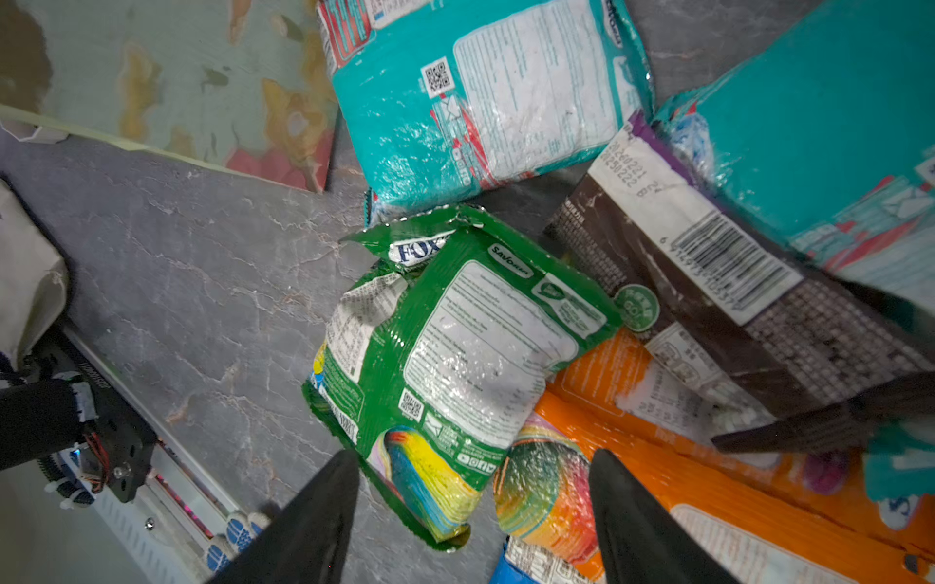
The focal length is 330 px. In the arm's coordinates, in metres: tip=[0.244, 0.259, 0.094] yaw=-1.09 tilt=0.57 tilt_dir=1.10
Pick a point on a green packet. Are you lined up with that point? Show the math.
Green packet: at (456, 354)
Going straight down, the gripper lands at: (500, 418)
Gap right in the image ≈ -0.017 m
Gap up in the image ≈ 0.022 m
Image right, in the arm's axes = (cos(yaw), sin(yaw)) = (cos(-1.09), sin(-1.09)) = (0.462, -0.887)
Image up, in the arm's axes = (-sin(yaw), cos(yaw)) = (0.887, 0.462)
Move = gap right * image right + gap up * image up = -0.017 * (0.462, -0.887) + 0.022 * (0.887, 0.462) = (0.012, 0.025) m
Goal = tip + move = (0.244, 0.259) + (0.012, 0.025) = (0.256, 0.284) m
Distance to move = sqrt(0.012^2 + 0.025^2) = 0.028 m
Lined up (within 0.02 m)? 0.028 >= 0.02, so no
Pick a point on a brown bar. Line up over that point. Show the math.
Brown bar: at (709, 293)
Going straight down, the gripper lands at: (500, 418)
Gap right in the image ≈ 0.069 m
Gap up in the image ≈ 0.045 m
Image right, in the arm's axes = (cos(yaw), sin(yaw)) = (cos(-1.09), sin(-1.09)) = (0.462, -0.887)
Image up, in the arm's axes = (-sin(yaw), cos(yaw)) = (0.887, 0.462)
Move = gap right * image right + gap up * image up = 0.069 * (0.462, -0.887) + 0.045 * (0.887, 0.462) = (0.072, -0.040) m
Goal = tip + move = (0.244, 0.259) + (0.072, -0.040) = (0.316, 0.219) m
Distance to move = sqrt(0.072^2 + (-0.040)^2) = 0.082 m
Already lined up (within 0.02 m)? 0.082 >= 0.02, so no
